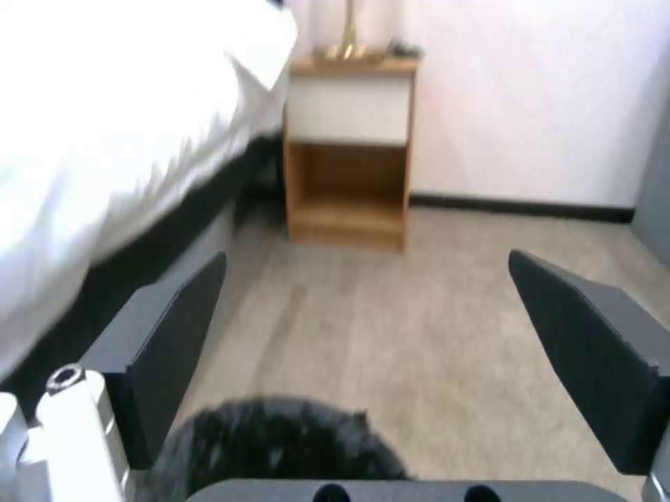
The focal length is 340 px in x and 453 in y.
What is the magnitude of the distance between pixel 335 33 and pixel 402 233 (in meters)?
0.598

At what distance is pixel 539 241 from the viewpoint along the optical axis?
1171 mm

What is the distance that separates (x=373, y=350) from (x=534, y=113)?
0.906 metres

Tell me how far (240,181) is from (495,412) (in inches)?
29.28

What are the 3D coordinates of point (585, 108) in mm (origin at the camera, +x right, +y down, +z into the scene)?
(850, -376, 1157)

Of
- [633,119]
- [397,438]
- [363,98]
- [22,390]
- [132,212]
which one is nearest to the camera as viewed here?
[22,390]

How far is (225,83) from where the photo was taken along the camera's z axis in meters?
0.707

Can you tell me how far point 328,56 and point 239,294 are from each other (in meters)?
0.576

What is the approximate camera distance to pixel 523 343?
0.807 m

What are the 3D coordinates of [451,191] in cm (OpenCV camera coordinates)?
(45.2, -18.8, 134.2)

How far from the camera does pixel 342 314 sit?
889mm

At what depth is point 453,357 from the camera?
0.778m

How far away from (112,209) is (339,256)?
29.14 inches

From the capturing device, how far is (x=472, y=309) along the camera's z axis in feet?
2.976

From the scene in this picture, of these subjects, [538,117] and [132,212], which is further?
[538,117]

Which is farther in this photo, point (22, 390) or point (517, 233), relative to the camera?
point (517, 233)

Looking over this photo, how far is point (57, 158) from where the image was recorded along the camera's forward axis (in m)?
0.365

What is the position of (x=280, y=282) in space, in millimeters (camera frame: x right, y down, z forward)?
(-165, 61, 996)

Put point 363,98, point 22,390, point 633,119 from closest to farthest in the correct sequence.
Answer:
point 22,390
point 363,98
point 633,119

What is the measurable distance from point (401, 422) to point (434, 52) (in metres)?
0.969

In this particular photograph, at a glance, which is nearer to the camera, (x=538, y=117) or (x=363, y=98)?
(x=363, y=98)

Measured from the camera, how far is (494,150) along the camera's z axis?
1261 millimetres

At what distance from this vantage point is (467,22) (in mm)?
1142
